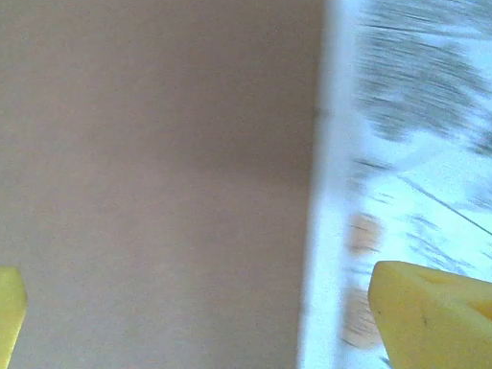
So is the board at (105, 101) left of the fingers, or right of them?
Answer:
left
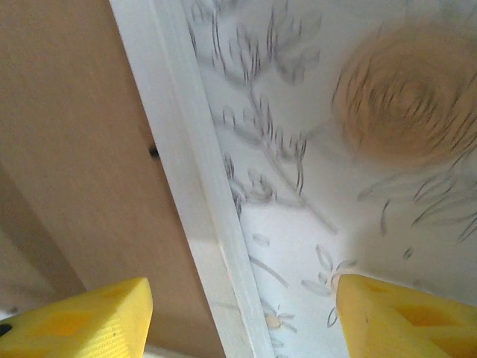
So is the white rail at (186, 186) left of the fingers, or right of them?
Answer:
left
